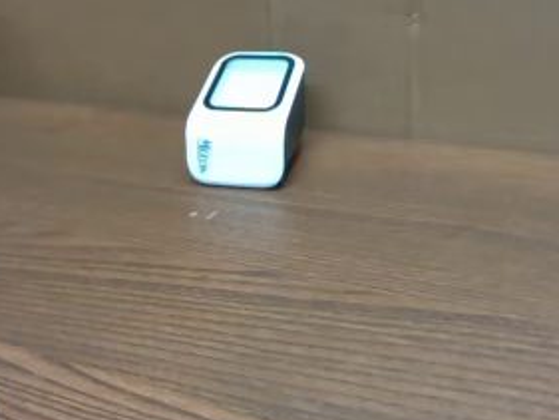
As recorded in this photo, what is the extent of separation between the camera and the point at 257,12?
654mm

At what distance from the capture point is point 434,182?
0.56m

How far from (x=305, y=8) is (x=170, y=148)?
0.645 ft

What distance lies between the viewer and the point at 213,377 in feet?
1.22

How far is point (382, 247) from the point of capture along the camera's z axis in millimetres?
475

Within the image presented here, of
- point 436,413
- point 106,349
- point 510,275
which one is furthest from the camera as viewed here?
point 510,275

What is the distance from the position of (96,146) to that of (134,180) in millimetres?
106

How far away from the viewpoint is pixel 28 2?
780mm

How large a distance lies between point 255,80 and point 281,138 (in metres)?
0.08

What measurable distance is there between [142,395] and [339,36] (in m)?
0.40

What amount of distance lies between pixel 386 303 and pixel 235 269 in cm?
11.0

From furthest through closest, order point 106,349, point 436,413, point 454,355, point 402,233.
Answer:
1. point 402,233
2. point 106,349
3. point 454,355
4. point 436,413

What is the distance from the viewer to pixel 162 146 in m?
0.67

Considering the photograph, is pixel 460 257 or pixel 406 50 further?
pixel 406 50

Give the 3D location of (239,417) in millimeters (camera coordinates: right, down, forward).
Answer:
(-20, 107, 345)

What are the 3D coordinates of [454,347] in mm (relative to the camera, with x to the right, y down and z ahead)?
(102, 79, 377)

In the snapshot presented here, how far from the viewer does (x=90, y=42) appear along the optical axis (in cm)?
76.4

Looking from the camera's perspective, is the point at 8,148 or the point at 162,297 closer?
the point at 162,297

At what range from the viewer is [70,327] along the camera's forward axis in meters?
0.42

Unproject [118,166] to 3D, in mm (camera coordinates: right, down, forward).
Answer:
(-156, -43, 631)

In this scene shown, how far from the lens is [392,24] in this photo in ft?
1.97

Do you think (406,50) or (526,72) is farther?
(406,50)

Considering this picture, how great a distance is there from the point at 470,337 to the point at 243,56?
351mm
